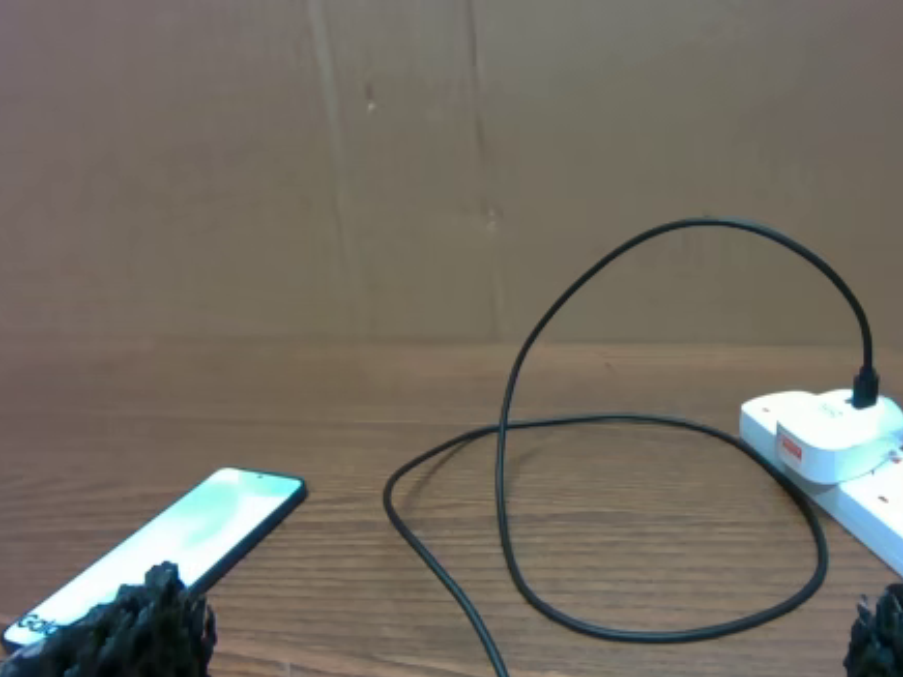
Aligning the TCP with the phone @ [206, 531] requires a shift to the left.
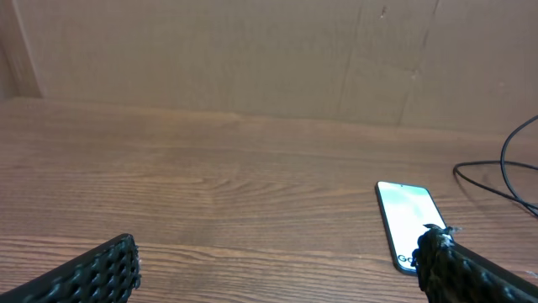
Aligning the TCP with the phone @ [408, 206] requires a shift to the right.
